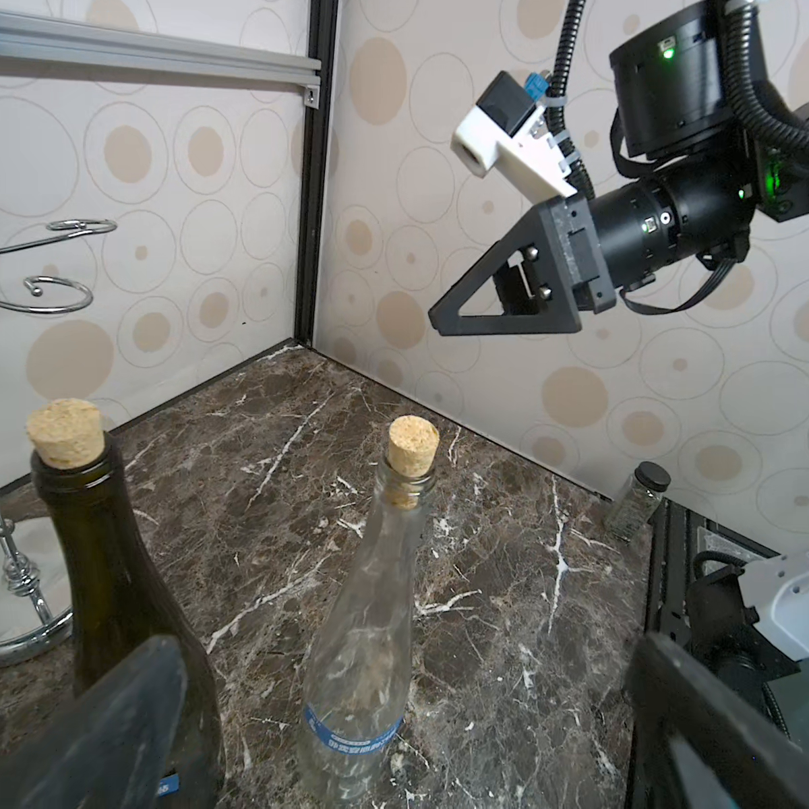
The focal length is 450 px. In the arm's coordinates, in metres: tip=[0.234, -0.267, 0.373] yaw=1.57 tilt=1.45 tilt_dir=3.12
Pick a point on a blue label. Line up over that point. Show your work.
Blue label: at (356, 748)
Spot straight below the gripper: below the picture
Error right in the picture ≈ 0.011 m
Error up in the picture ≈ 0.075 m
Picture right, in the arm's axes = (cos(yaw), sin(yaw)) = (cos(1.57), sin(1.57)) = (0.001, 1.000)
Picture up, in the arm's axes = (-sin(yaw), cos(yaw)) = (-1.000, 0.001)
Move = error right × picture right + error up × picture up = 0.011 × (0.001, 1.000) + 0.075 × (-1.000, 0.001) = (-0.075, 0.011) m
New position = tip + move = (0.234, -0.267) + (-0.075, 0.011) = (0.159, -0.256) m
Length of the move = √((-0.075)² + 0.011²) = 0.076 m
Lined up already (within 0.02 m)? 0.076 ≥ 0.02, so no
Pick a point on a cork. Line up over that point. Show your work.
Cork: at (65, 428)
Spot straight below the gripper: below the picture
Error right in the picture ≈ -0.118 m
Error up in the picture ≈ 0.077 m
Picture right, in the arm's axes = (cos(yaw), sin(yaw)) = (cos(1.57), sin(1.57)) = (0.001, 1.000)
Picture up, in the arm's axes = (-sin(yaw), cos(yaw)) = (-1.000, 0.001)
Move = error right × picture right + error up × picture up = -0.118 × (0.001, 1.000) + 0.077 × (-1.000, 0.001) = (-0.077, -0.118) m
New position = tip + move = (0.234, -0.267) + (-0.077, -0.118) = (0.157, -0.385) m
Length of the move = √((-0.077)² + (-0.118)²) = 0.141 m
Lined up already (within 0.02 m)? 0.141 ≥ 0.02, so no
